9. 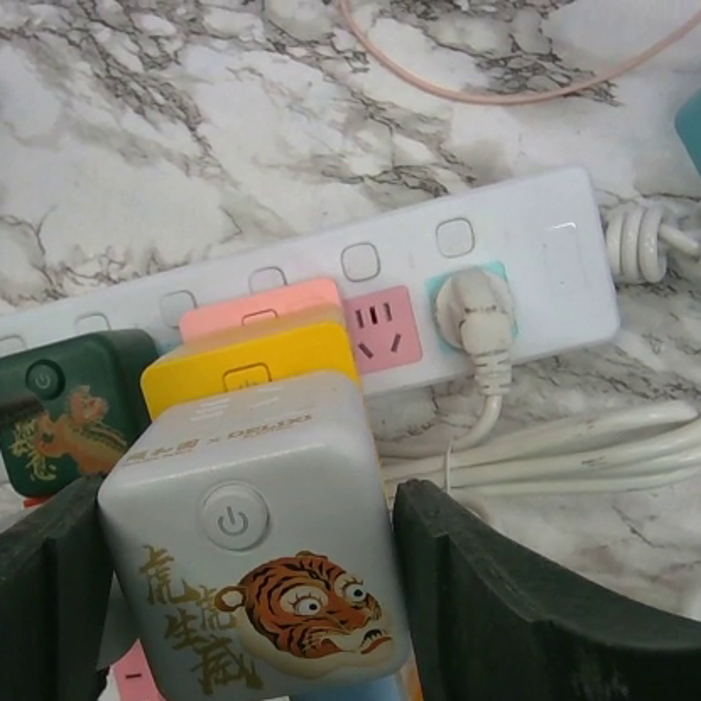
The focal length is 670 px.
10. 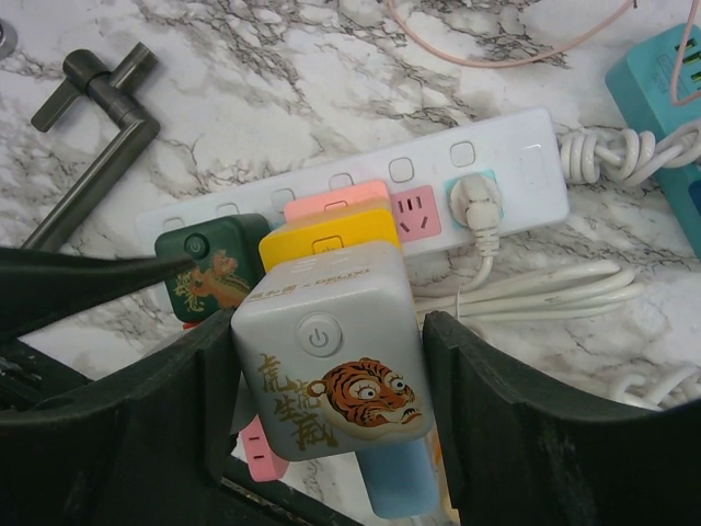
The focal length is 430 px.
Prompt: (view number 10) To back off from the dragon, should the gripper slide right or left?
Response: Right.

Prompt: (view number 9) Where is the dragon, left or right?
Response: Left.

